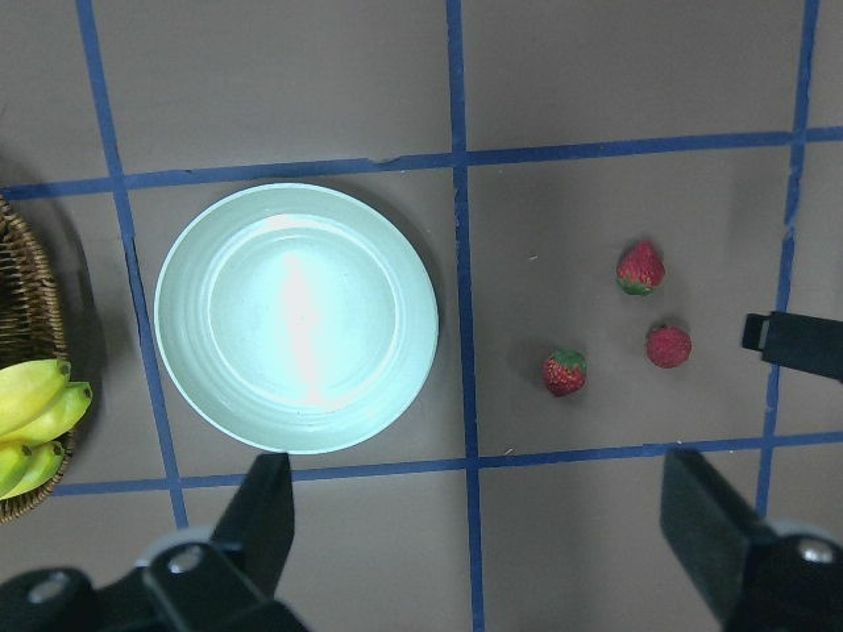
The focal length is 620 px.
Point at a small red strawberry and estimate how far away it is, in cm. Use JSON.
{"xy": [563, 368], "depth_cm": 44.8}
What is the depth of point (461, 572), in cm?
52.2
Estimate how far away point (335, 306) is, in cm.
44.8
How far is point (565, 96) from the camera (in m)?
0.420
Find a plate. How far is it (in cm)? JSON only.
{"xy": [297, 319], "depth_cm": 45.0}
